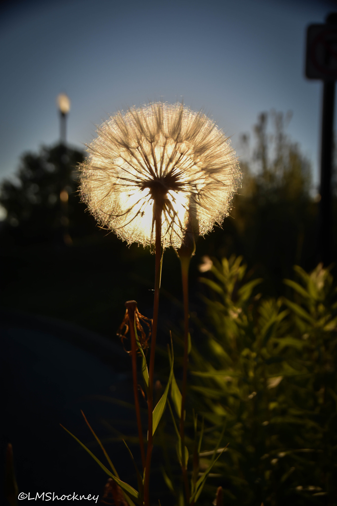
Calculate the distance from the thin plant stem at (134, 375) to the grass blade at (162, 401). I need it in inches. Leave out the unit.
1.2
What's the depth of the grass blade at (162, 401) in this frame, in inches? Leave out the unit.
8.7
